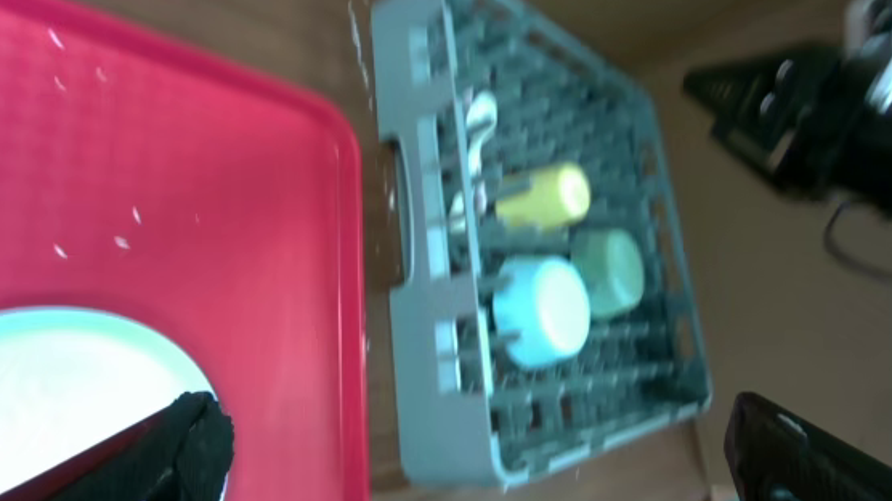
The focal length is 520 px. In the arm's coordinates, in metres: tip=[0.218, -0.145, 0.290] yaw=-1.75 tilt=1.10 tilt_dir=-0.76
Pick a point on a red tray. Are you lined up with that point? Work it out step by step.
Red tray: at (162, 169)
Where the gripper would land, going straight down: (84, 431)
Gap right in the picture: about 0.006 m
Gap up in the picture: about 0.169 m
Picture right, in the arm's axes = (cos(yaw), sin(yaw)) = (cos(-1.75), sin(-1.75)) = (-0.178, -0.984)
Picture up, in the arm's axes = (-sin(yaw), cos(yaw)) = (0.984, -0.178)
Move = gap right * picture right + gap up * picture up = 0.006 * (-0.178, -0.984) + 0.169 * (0.984, -0.178) = (0.165, -0.036) m
New position = tip + move = (0.218, -0.145) + (0.165, -0.036) = (0.383, -0.181) m
Distance to move = sqrt(0.165^2 + (-0.036)^2) = 0.169 m
Lined up (within 0.02 m)? 0.169 >= 0.02, so no
